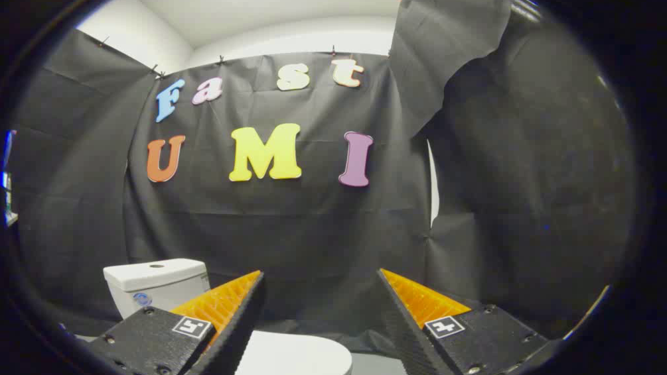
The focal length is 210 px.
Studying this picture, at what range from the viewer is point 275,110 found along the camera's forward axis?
3.044ft

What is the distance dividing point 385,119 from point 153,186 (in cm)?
128.2

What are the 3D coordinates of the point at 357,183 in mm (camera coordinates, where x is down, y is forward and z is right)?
(-21, 901, 101)

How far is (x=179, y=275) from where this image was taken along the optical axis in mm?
441

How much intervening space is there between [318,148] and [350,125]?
188mm

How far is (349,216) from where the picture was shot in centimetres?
90.8

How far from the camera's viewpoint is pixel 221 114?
912 millimetres

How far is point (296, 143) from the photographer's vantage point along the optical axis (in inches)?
36.01

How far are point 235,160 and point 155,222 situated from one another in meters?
0.607

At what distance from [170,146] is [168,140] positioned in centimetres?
5.2

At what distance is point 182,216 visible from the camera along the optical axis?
85.9 centimetres

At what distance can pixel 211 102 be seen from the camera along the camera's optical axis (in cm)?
92.1

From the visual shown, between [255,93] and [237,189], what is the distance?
1.851ft

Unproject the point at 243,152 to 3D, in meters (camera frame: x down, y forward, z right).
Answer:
(-0.183, 0.900, -0.408)

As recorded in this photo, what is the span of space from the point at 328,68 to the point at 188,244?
4.158 ft

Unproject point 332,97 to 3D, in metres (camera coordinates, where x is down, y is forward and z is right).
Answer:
(-0.490, 0.925, -0.002)

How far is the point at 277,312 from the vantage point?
84.8 centimetres

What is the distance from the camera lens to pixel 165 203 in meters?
0.852
